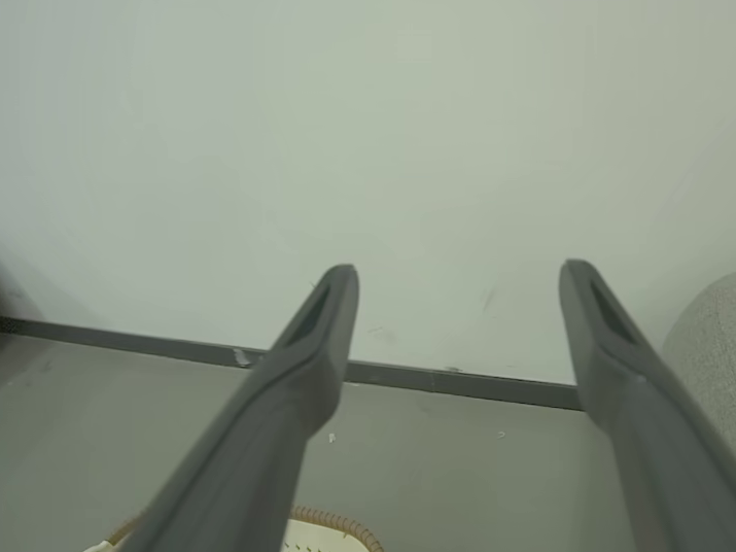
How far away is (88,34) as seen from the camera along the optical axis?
0.663 metres

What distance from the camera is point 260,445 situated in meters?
0.073

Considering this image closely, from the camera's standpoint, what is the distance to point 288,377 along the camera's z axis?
0.082m

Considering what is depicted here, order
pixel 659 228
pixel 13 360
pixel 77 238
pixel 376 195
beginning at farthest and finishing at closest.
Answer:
pixel 13 360, pixel 77 238, pixel 376 195, pixel 659 228

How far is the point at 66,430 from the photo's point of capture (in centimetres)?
88.5

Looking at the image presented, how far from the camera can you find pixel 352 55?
1.758 ft

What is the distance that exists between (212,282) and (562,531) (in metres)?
0.604

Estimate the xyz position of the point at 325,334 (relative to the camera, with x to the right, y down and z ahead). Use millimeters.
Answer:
(-7, 10, 91)

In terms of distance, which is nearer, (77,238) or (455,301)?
(455,301)

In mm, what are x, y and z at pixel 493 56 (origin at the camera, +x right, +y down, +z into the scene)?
(121, -211, 476)

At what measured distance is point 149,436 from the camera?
2.754ft

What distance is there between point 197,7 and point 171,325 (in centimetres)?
55.6

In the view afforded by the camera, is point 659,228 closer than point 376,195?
Yes

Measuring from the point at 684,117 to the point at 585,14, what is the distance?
0.429 ft

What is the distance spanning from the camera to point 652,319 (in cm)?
56.3

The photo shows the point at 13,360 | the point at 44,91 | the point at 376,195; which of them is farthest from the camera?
the point at 13,360

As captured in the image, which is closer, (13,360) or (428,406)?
(428,406)

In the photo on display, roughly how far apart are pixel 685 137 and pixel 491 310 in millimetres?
305

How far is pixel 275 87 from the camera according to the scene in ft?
1.955

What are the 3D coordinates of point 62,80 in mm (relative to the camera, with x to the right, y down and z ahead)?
(-406, -262, 725)

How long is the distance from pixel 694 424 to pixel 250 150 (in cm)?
65.1

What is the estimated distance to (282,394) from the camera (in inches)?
3.13

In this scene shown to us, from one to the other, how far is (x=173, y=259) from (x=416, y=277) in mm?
405
